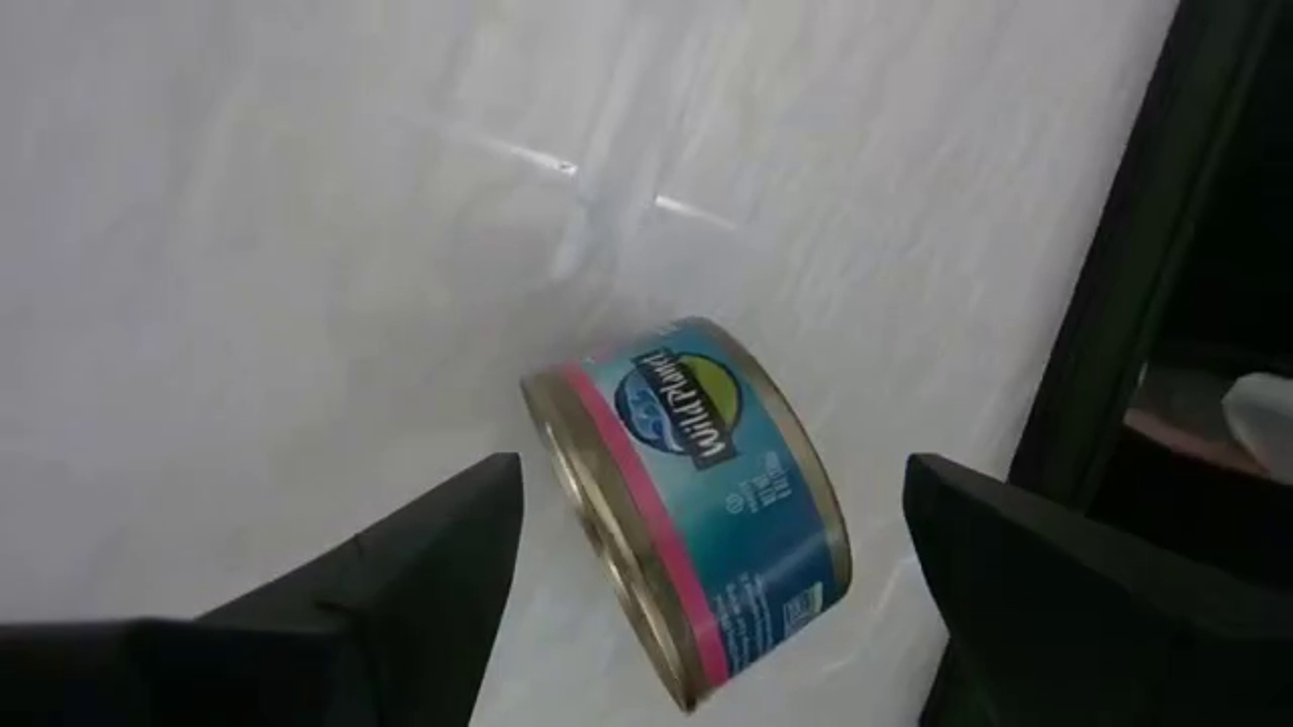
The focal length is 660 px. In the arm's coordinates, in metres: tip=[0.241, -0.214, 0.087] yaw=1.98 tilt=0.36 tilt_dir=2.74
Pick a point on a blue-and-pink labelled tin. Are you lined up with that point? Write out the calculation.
Blue-and-pink labelled tin: at (698, 507)
Spot straight below the gripper: (684, 457)
Error right in the image ~ 0.001 m
Error up in the image ~ -0.009 m
Image right, in the arm's axes = (cos(yaw), sin(yaw)) = (cos(1.98), sin(1.98)) = (-0.398, 0.917)
Image up, in the arm's axes = (-sin(yaw), cos(yaw)) = (-0.917, -0.398)
Move = error right * image right + error up * image up = 0.001 * (-0.398, 0.917) + (-0.009) * (-0.917, -0.398) = (0.008, 0.004) m
Target = tip + move = (0.241, -0.214) + (0.008, 0.004) = (0.249, -0.210) m
Distance to move = sqrt(0.008**2 + 0.004**2) = 0.009 m
Lined up (within 0.02 m)? 0.009 < 0.02, so yes
